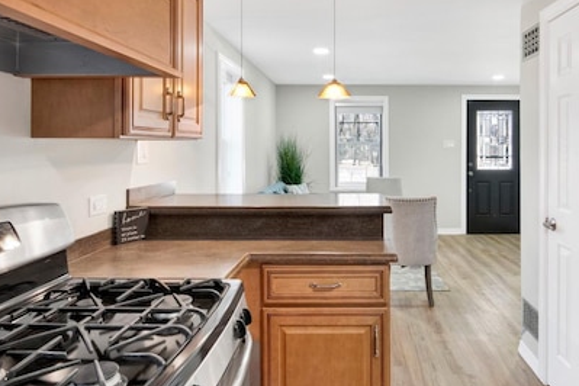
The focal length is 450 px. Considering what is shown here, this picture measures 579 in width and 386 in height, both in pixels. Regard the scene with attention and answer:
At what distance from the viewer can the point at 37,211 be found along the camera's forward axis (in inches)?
59.5

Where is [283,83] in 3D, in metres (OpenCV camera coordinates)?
(-0.06, -1.60, 6.48)

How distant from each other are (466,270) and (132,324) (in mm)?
4164

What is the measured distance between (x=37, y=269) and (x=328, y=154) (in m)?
5.42

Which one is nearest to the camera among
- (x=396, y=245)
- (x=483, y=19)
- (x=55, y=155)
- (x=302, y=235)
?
(x=55, y=155)

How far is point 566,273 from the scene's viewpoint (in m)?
2.15

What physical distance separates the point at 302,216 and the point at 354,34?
2065mm

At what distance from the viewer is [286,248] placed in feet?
6.37

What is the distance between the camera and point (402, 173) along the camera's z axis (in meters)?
6.53

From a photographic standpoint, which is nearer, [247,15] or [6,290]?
[6,290]

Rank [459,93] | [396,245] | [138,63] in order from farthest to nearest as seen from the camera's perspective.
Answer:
[459,93]
[396,245]
[138,63]

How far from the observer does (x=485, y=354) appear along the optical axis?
2780 mm

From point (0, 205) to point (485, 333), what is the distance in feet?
9.54

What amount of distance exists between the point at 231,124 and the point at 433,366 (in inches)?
110

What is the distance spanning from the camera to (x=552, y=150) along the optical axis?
2240 mm

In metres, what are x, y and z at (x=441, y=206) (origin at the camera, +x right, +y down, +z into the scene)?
(2.29, 0.21, 6.47)

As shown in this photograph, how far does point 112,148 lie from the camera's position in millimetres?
2107

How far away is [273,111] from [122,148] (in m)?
4.39

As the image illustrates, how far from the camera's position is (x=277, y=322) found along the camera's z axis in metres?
1.87

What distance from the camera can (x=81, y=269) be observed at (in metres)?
1.78

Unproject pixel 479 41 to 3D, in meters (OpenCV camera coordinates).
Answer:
(1.68, -1.34, 3.66)

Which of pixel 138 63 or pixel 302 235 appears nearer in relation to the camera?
pixel 138 63

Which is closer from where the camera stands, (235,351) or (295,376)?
(235,351)
